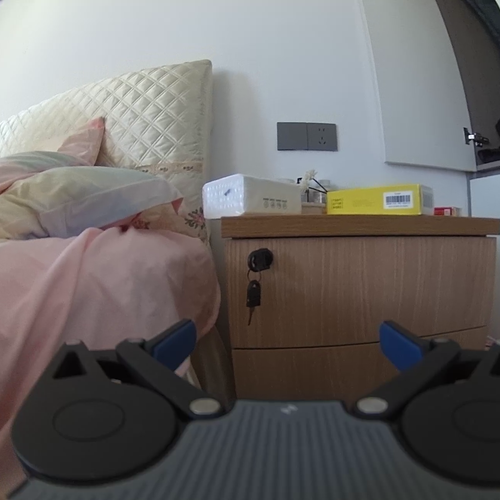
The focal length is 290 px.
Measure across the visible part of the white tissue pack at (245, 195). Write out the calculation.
Physical size ≈ 16.2 cm
Edge pixels: (202, 198), (301, 192)
Apparent size = √((301 − 202)² + (198 − 192)²) = 99 px
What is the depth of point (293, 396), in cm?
36.9
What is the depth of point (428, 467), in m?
0.038
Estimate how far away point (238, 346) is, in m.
0.358
